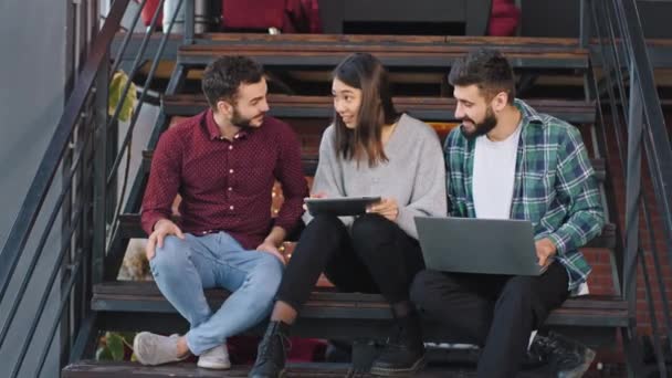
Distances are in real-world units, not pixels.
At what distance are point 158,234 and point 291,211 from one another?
56 centimetres

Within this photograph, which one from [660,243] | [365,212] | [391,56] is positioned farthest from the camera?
[660,243]

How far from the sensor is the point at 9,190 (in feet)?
19.3

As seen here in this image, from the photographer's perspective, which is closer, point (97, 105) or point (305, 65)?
point (97, 105)

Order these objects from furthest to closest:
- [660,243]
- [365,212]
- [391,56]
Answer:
[660,243]
[391,56]
[365,212]

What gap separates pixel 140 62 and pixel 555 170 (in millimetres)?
2150

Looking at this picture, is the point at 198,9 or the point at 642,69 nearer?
the point at 642,69

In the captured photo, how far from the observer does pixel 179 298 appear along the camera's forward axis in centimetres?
550

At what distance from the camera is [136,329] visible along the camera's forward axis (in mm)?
5956

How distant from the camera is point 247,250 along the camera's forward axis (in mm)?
5865

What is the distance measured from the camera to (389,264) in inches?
215

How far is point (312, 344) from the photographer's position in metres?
7.54

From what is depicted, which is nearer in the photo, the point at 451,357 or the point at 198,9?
the point at 451,357

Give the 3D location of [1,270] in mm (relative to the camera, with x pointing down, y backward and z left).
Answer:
(193, -5131, 796)

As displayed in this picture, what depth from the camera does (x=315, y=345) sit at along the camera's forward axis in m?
7.57

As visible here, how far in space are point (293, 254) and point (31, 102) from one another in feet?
3.29

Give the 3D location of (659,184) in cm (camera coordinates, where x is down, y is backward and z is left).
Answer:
(-1, -522, -78)

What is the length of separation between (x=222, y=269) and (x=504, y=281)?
800 mm

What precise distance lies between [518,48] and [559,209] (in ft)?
6.37

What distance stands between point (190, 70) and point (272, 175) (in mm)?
1859

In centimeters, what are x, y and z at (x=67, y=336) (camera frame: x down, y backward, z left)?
(41, -592, 74)

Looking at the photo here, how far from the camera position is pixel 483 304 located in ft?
17.4

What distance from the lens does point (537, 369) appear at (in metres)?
5.69
